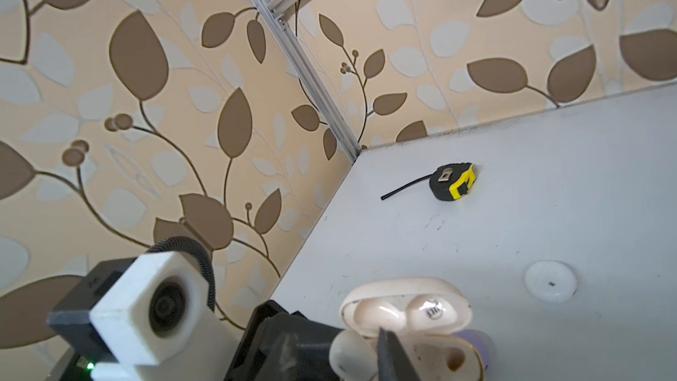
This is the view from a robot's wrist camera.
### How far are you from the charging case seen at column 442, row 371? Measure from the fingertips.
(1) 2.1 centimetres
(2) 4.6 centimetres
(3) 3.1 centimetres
2

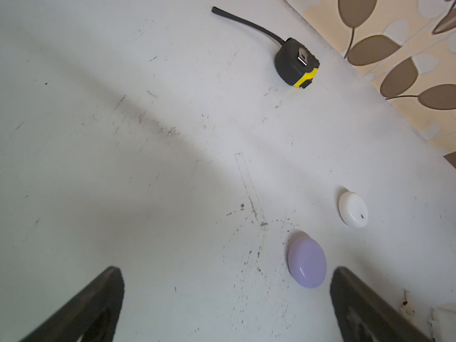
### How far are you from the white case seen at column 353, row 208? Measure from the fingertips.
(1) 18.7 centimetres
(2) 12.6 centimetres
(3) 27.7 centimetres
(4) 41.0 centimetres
3

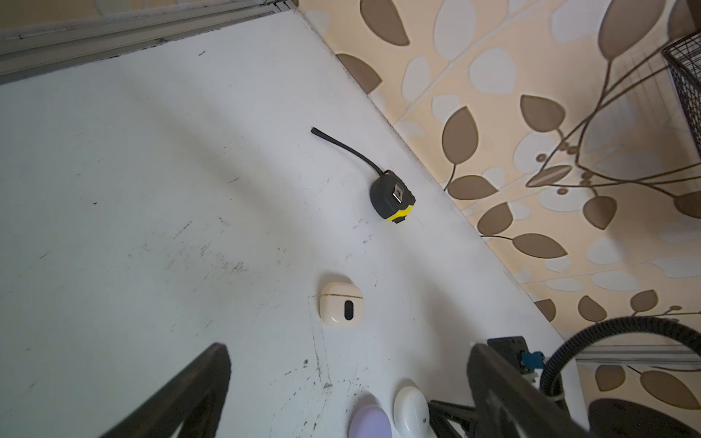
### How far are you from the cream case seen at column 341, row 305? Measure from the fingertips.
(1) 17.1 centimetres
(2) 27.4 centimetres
1

